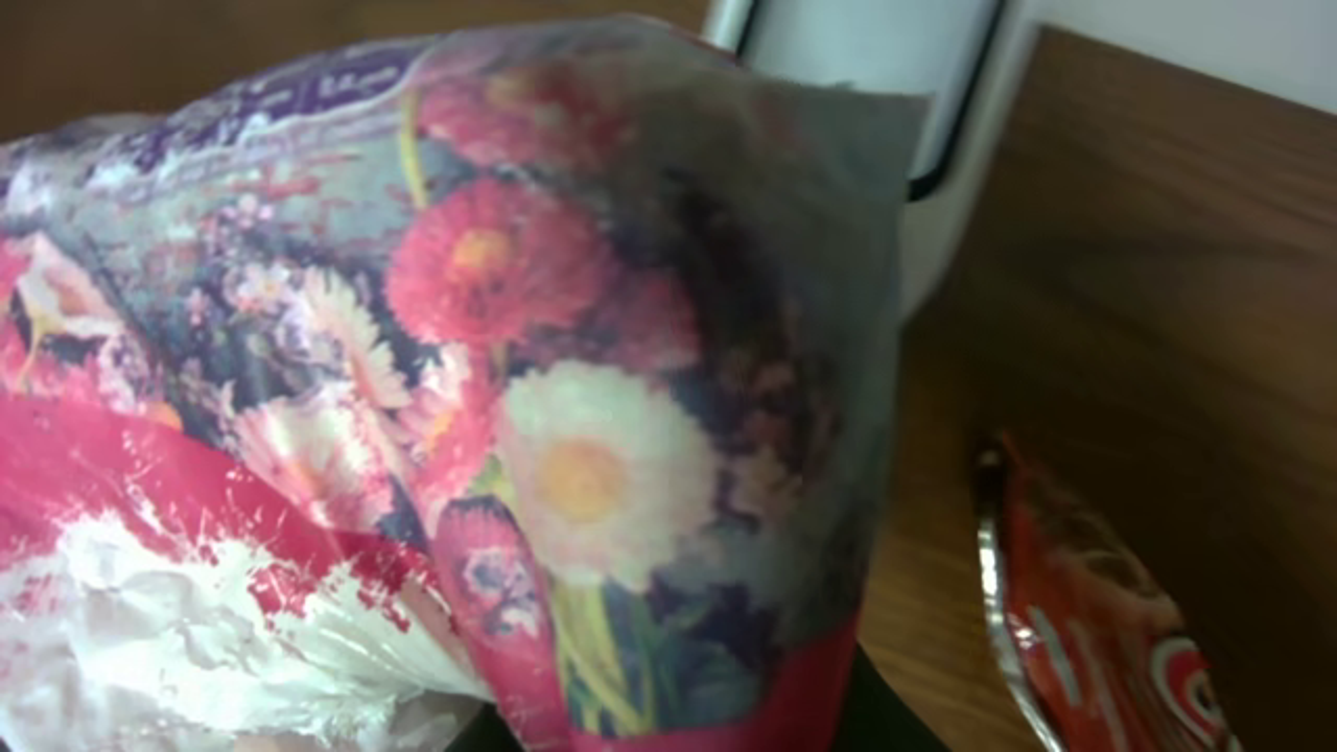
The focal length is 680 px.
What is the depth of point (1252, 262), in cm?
26.0
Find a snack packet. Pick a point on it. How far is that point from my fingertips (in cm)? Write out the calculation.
Where the fingertips would meet: pixel (660, 622), depth: about 9.5 cm
Snack packet: pixel (1101, 665), depth: about 20.8 cm
Forward = object depth - fingertip depth = 20.8 - 9.5 = 11.3 cm
Right of the fingertips: about 13.6 cm
Down from the fingertips: about 5.6 cm
Distance = sqrt(forward^2 + right^2 + down^2) = sqrt(11.3^2 + 13.6^2 + 5.6^2) = 18.5 cm
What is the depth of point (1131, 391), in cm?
24.8
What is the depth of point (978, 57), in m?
0.19
